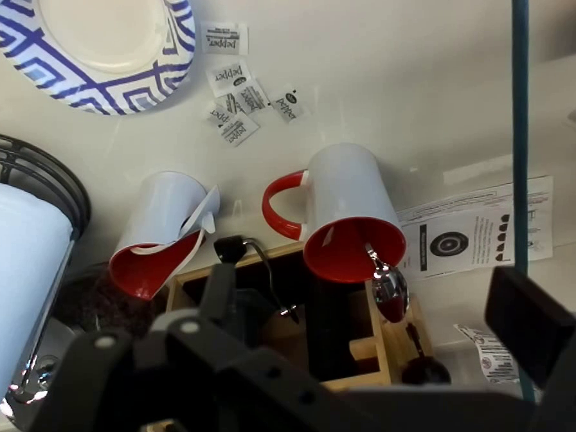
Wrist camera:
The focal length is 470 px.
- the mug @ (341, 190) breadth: 4 inches
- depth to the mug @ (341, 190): 16 inches
